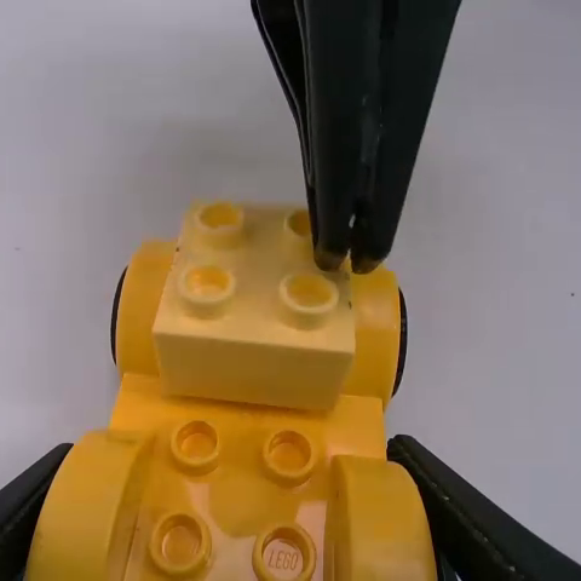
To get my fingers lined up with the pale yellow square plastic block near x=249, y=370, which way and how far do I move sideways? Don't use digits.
right by three millimetres
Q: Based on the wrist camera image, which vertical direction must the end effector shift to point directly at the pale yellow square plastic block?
up
